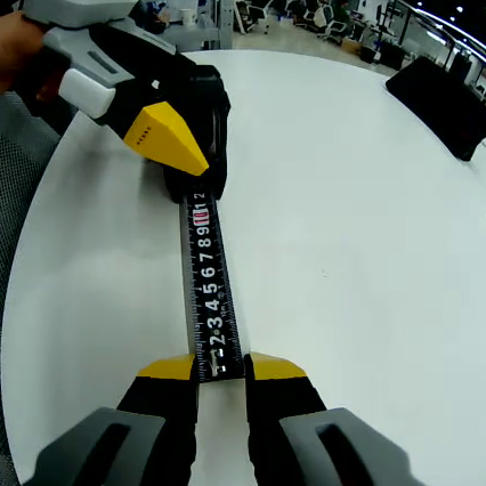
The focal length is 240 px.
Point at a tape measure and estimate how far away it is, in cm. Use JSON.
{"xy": [211, 317], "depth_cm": 12.4}
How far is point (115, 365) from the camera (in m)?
0.122
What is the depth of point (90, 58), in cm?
9.8
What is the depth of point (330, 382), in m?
0.115
